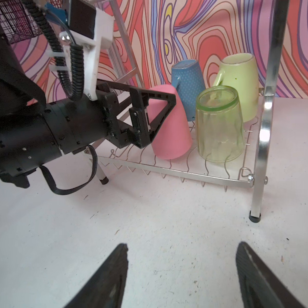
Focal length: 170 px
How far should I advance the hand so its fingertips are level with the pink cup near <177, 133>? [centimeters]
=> 21.0
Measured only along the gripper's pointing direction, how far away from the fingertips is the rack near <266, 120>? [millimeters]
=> 117
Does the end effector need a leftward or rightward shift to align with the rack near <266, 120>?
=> right
